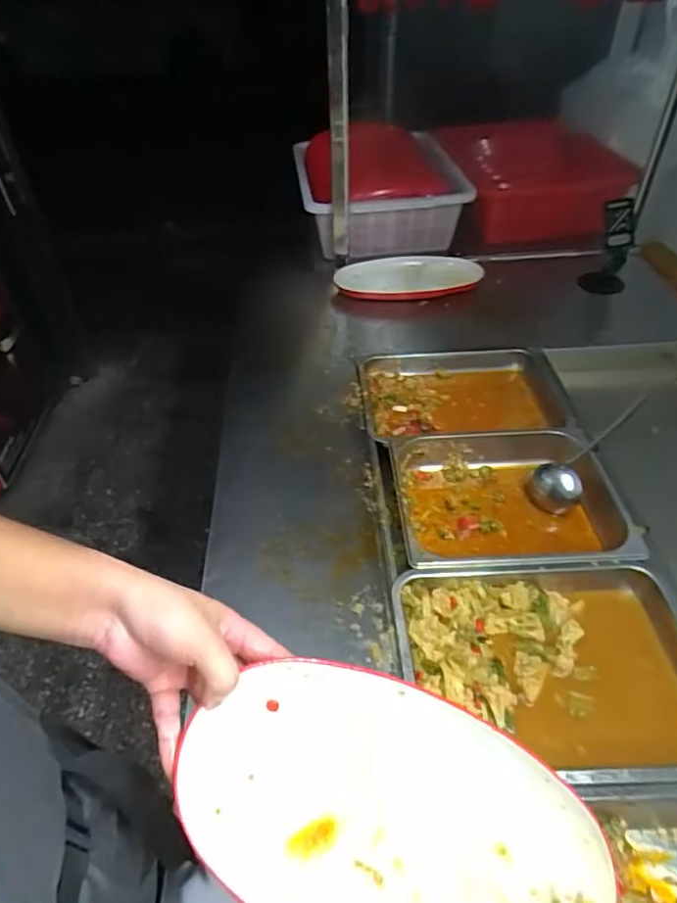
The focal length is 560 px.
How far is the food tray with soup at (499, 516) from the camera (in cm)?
84.2
